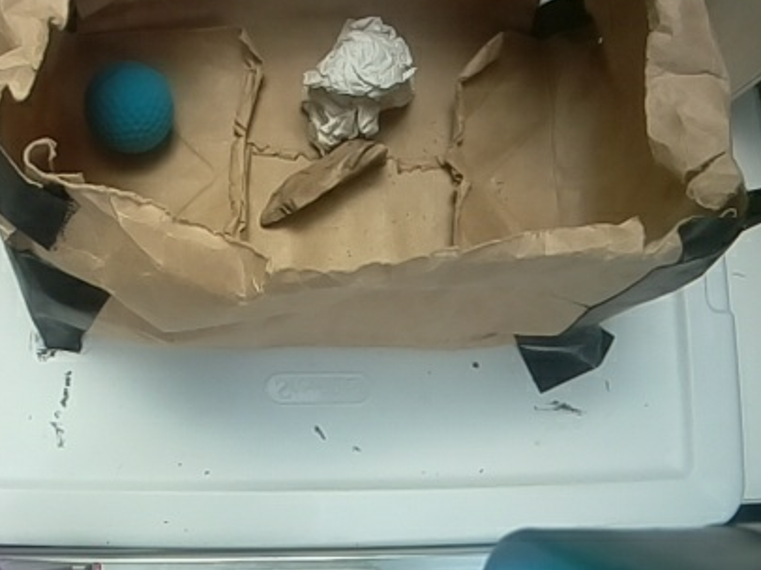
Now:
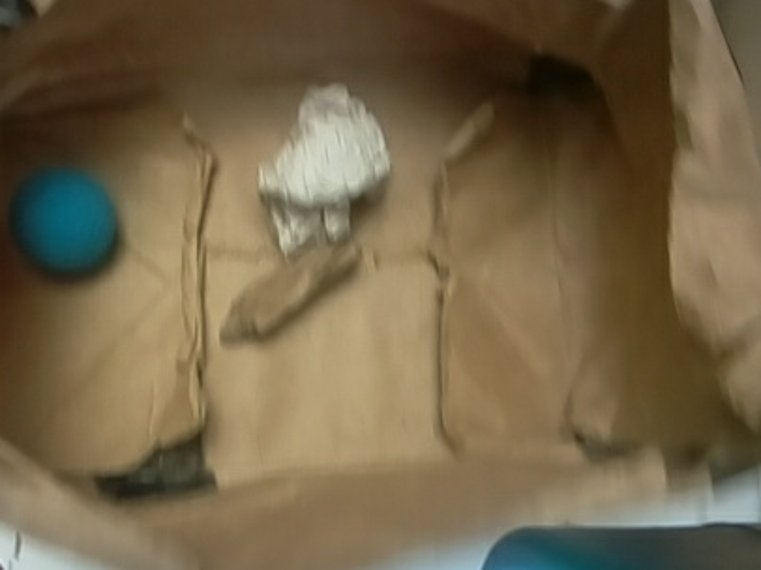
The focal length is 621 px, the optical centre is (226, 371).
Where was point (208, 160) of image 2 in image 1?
[259, 74]
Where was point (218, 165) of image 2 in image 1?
[266, 81]
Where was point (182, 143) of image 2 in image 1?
[237, 58]
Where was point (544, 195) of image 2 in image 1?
[545, 121]
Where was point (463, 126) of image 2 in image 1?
[478, 53]
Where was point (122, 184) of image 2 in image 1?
[183, 90]
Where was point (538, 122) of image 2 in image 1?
[541, 60]
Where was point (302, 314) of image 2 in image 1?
[333, 206]
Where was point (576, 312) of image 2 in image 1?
[572, 218]
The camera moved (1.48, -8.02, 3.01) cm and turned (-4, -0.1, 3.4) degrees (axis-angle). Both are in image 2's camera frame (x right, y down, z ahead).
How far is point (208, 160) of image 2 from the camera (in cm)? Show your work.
Match in image 1: (259, 74)
Lens distortion: small
With the camera's turn undone = (259, 74) rotated by (4, 0.1, -3.4) degrees = (242, 17)
Shift in y = 17 - 160 = -143 px
Pixels from centre = 17 - 371 = -354 px
Depth = (focal length × move down - pixels from centre × move ahead) / shift = (621 × (-8.02) - (-354) × 3.01) / (-143) = (-4980.42 - (-1065.54)) / (-143) = -3914.88 / (-143) = 27.4 cm
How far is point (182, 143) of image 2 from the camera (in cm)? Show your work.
Match in image 1: (237, 58)
Lens distortion: small
With the camera's turn undone = (237, 58) rotated by (4, 0.1, -3.4) degrees = (218, 1)
Shift in y = 1 - 143 = -142 px
Pixels from centre = 1 - 371 = -370 px
Depth = (focal length × move down - pixels from centre × move ahead) / shift = (621 × (-8.02) - (-370) × 3.01) / (-142) = (-4980.42 - (-1113.7)) / (-142) = -3866.72 / (-142) = 27.2 cm
